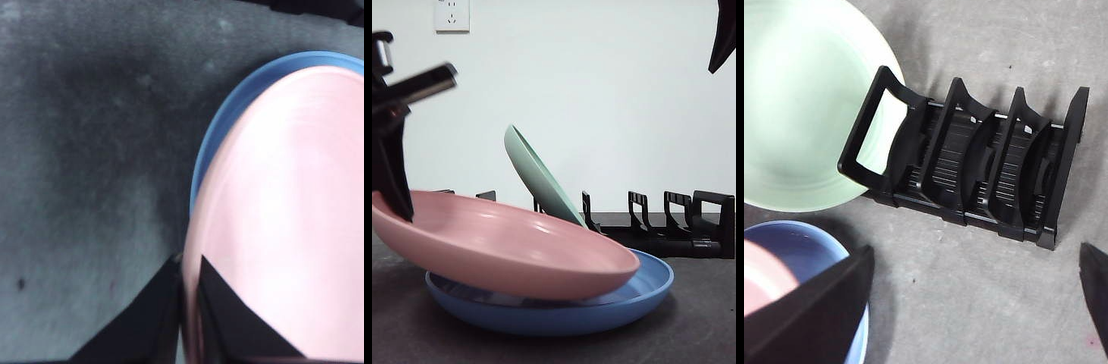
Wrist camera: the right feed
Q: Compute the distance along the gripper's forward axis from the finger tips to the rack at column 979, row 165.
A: 218 millimetres forward.
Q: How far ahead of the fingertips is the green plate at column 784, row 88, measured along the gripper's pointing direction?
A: The green plate at column 784, row 88 is 226 millimetres ahead.
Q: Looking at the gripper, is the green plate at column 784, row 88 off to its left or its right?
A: Left for the green plate at column 784, row 88.
